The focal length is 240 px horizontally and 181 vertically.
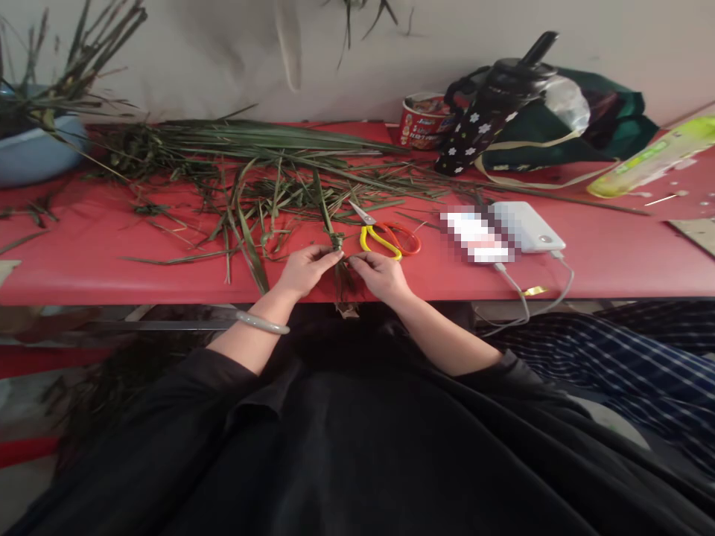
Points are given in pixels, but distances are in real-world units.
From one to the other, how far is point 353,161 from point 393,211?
0.226 meters

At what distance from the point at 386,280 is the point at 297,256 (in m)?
0.127

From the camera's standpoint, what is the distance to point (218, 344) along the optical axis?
0.254m

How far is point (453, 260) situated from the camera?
0.440 metres

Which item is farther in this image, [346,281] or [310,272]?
[346,281]

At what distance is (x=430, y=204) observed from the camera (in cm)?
51.3

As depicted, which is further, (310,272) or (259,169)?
(259,169)

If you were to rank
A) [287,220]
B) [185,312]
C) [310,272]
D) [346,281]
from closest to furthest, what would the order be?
[310,272] → [346,281] → [287,220] → [185,312]

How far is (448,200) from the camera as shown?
1.736 ft

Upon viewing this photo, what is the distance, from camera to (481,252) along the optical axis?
0.457m

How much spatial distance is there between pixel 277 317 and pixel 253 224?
0.243 metres

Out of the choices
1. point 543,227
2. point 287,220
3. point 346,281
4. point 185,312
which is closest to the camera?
point 346,281

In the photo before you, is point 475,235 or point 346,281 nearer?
point 346,281

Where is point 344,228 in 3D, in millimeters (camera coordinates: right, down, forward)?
(-27, -99, 435)

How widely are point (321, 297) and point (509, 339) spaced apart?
2.241 feet

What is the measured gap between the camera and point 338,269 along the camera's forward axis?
345 millimetres

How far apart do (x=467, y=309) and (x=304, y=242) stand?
35.0 cm

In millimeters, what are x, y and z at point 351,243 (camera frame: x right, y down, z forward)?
(-13, -59, 420)

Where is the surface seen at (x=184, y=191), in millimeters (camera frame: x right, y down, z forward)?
(-361, -212, 437)

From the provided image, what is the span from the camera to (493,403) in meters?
0.216

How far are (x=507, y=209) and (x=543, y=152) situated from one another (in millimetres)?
216

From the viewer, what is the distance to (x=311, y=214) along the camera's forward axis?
0.443 m

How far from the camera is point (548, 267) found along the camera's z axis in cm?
46.2
